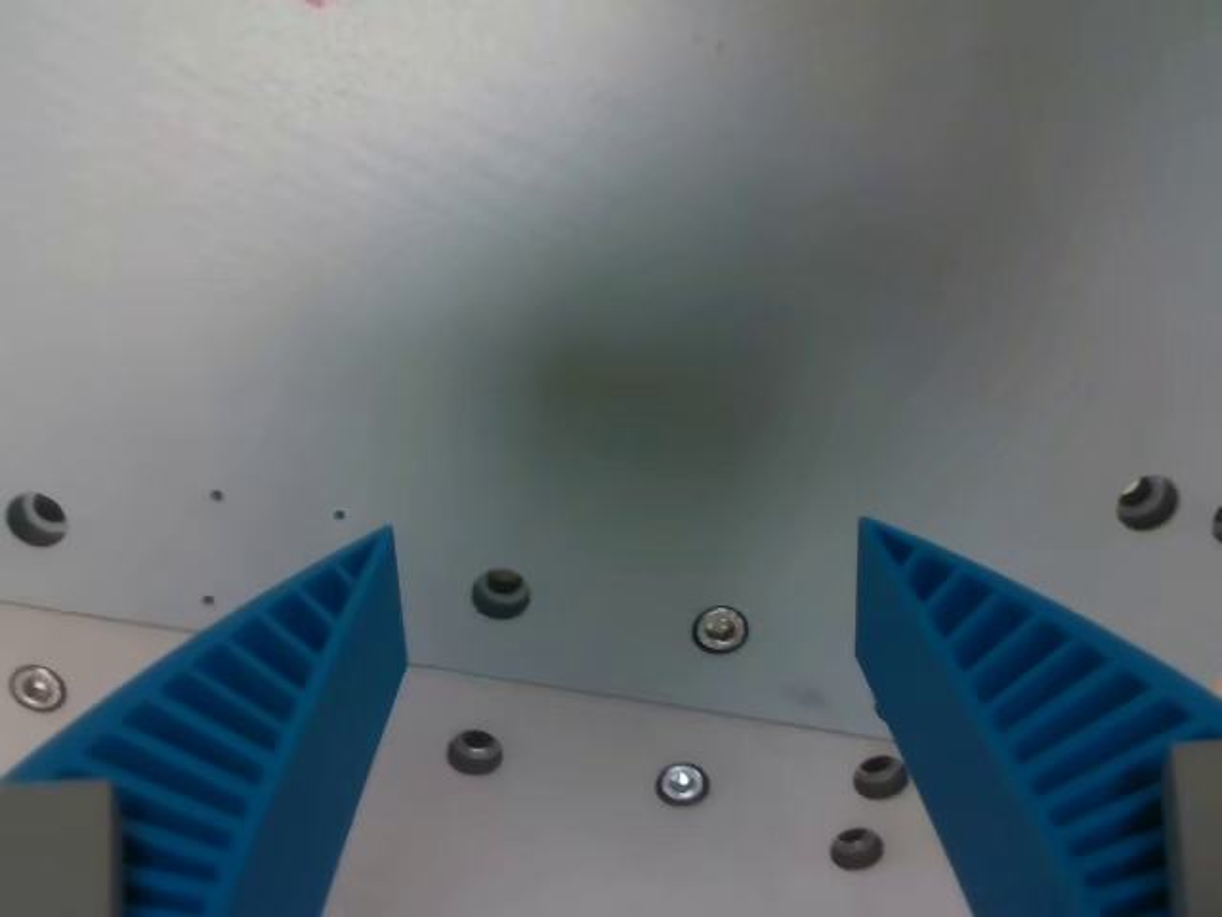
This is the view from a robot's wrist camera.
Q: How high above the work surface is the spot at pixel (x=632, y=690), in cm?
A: 0.0 cm
